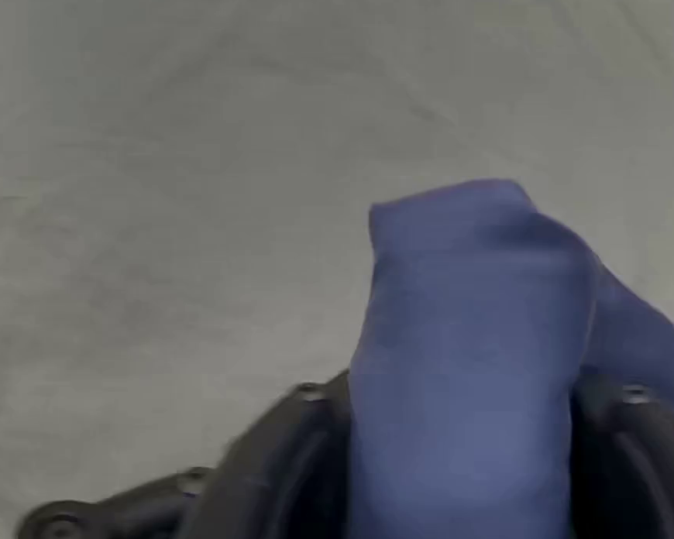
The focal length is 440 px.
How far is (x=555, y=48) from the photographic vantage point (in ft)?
0.78

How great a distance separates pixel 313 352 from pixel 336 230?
50mm

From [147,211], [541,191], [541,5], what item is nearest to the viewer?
[147,211]

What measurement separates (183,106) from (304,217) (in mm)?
71

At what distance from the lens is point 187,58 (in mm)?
181

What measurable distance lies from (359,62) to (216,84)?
2.75 inches

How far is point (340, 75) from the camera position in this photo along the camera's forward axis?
0.640 feet

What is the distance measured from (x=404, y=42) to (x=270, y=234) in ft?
0.40

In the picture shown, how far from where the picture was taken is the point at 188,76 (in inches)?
7.08

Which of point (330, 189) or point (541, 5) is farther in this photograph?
point (541, 5)

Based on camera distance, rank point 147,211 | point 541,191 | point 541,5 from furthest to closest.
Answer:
point 541,5, point 541,191, point 147,211

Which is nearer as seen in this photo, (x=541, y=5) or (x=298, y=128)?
(x=298, y=128)

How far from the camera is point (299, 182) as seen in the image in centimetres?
18.3

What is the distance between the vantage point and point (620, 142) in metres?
0.23

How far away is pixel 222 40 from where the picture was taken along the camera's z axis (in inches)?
7.36

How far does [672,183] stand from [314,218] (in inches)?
9.88

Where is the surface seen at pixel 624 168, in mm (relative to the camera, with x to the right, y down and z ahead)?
(178, -59, 229)

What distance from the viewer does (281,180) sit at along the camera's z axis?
0.596ft

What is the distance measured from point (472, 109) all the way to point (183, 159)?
0.463 ft

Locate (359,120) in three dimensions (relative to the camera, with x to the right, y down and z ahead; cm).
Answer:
(0.9, -6.7, 19.3)

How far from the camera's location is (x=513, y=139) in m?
0.21

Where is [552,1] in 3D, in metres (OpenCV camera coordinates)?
(0.150, -0.196, 0.253)

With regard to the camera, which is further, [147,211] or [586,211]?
[586,211]
